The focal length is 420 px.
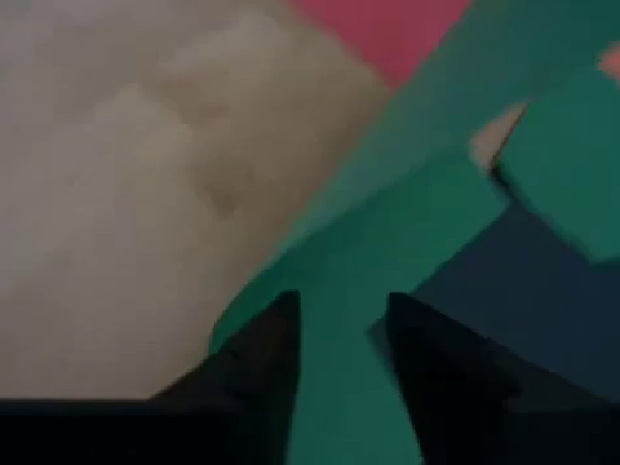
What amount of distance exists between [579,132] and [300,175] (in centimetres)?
26.5

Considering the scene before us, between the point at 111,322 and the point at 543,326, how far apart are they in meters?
0.24

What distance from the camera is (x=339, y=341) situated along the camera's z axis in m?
0.21

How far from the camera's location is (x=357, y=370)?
20.5 centimetres

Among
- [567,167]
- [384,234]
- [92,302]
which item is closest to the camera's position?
[92,302]

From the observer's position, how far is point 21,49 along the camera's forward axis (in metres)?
0.21

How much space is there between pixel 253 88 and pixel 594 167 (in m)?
0.28

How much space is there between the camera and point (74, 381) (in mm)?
161

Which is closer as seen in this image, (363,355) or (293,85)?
(363,355)

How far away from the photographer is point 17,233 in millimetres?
174

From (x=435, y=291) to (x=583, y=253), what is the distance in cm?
13.7

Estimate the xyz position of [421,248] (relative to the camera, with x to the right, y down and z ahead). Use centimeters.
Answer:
(6.6, 1.0, 24.9)

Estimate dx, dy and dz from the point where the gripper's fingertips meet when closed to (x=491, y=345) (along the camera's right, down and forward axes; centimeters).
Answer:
(2.3, 0.0, -3.6)

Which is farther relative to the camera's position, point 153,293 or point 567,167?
point 567,167

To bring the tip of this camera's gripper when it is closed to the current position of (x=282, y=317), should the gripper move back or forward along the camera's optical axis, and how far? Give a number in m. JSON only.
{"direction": "back", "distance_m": 0.025}

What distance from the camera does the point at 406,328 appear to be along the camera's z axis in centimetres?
8.7

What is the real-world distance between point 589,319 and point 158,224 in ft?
0.91

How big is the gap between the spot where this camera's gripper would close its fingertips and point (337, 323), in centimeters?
10.5

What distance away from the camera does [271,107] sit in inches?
9.86

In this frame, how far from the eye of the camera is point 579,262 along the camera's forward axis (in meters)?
0.29

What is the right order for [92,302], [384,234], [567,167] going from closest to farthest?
[92,302], [384,234], [567,167]

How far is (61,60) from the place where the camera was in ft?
0.70

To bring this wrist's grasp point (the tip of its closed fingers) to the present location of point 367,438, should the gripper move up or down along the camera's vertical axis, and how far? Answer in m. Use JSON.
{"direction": "down", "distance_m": 0.076}

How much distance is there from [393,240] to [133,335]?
0.15m

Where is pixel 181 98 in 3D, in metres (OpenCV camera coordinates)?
(-0.071, -0.074, 0.230)

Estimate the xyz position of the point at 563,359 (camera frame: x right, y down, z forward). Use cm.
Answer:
(15.5, 7.8, 25.5)

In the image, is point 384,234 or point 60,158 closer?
point 60,158
